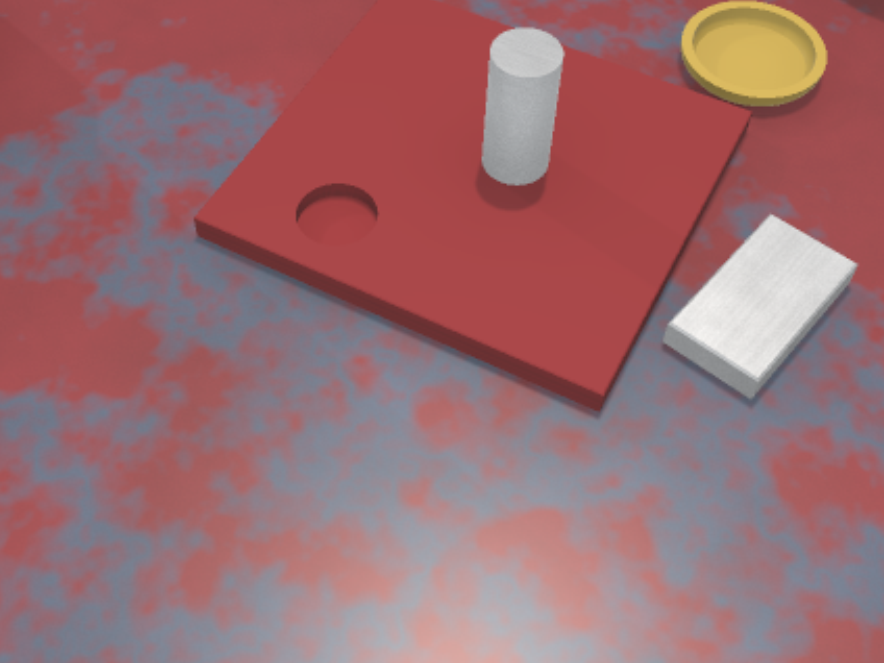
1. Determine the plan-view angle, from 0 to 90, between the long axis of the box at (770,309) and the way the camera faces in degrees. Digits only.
38
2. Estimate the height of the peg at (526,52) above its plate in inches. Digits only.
1.9
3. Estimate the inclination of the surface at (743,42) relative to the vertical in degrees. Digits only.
90
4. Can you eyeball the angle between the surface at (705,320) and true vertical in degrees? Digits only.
90
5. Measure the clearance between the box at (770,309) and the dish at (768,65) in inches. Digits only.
2.3
